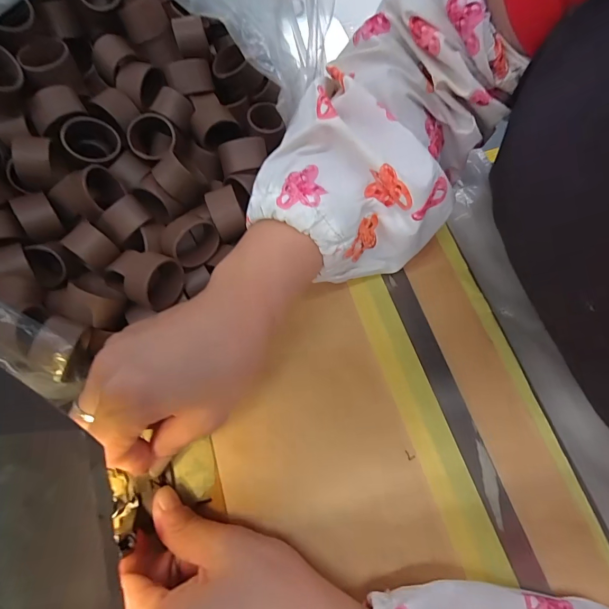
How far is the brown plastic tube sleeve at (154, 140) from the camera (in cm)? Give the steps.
Opposite edges: (126, 137), (177, 137)
Real span: about 3.2 cm
Span in the image = 177 - 126 = 51 px
Focal length: about 360 px
Distance = focal length * real span / span in the image = 360 * 3.2 / 51 = 22.6 cm
